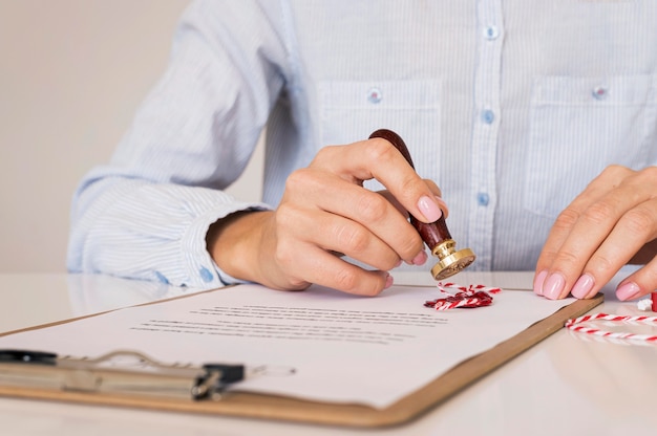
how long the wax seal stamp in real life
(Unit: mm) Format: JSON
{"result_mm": 92}
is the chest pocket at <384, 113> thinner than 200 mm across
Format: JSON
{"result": true}
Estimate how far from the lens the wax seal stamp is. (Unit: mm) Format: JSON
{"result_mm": 737}
